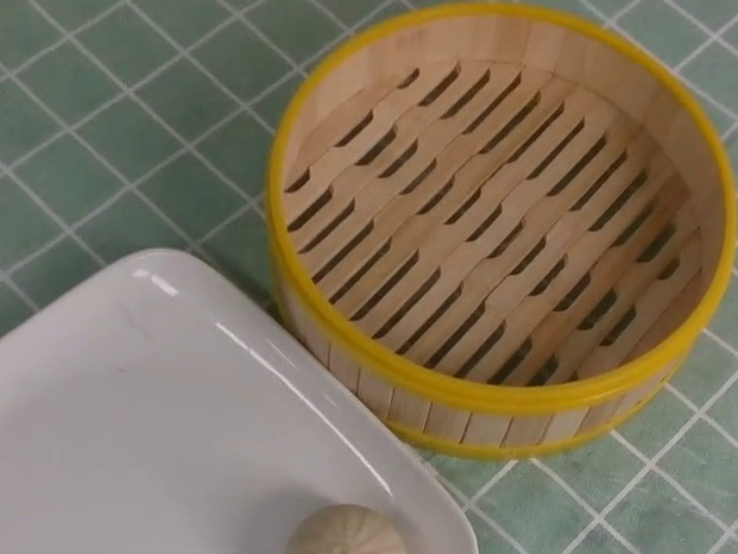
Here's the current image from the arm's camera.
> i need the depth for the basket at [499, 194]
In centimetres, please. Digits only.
55.7
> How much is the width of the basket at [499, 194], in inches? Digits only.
9.0
